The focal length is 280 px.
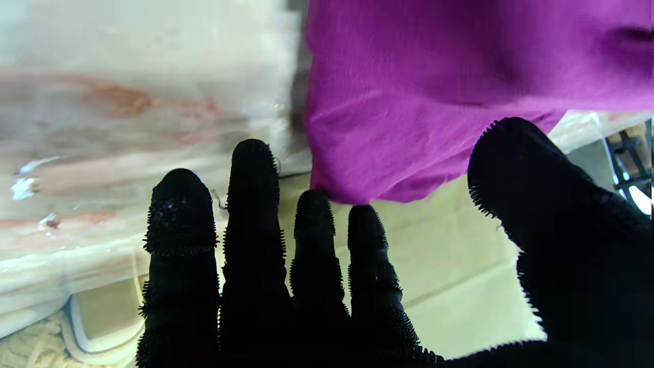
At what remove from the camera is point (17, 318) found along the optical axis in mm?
422

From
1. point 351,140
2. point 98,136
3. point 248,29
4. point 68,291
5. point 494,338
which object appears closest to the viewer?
point 248,29

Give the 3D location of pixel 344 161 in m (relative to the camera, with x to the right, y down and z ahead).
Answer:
(0.010, -0.012, 0.128)

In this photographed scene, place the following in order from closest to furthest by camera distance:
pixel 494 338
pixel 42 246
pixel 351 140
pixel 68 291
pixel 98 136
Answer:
pixel 98 136, pixel 351 140, pixel 42 246, pixel 494 338, pixel 68 291

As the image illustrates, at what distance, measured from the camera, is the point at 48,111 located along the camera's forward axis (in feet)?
0.238

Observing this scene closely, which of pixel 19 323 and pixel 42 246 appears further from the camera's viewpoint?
pixel 19 323

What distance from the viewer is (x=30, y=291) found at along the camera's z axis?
0.303 meters

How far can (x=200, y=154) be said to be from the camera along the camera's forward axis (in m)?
0.121

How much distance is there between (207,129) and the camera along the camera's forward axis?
0.342ft

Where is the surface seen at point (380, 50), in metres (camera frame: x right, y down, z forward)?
(0.017, -0.041, 0.084)

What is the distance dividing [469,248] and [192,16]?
0.781 ft

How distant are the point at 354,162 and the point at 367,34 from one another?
6.1 cm

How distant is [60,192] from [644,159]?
1639 millimetres

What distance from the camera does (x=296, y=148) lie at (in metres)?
0.147

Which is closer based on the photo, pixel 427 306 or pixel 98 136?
pixel 98 136

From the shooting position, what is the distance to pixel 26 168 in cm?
9.2

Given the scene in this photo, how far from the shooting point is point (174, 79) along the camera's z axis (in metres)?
0.076

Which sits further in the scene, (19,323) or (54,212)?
(19,323)

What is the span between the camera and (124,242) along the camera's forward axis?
0.223 m

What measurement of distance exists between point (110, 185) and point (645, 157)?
5.343 feet

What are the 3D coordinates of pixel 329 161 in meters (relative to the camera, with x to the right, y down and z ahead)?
(0.003, -0.011, 0.127)

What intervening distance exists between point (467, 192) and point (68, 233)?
11.38 inches

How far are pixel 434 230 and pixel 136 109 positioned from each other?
205 mm
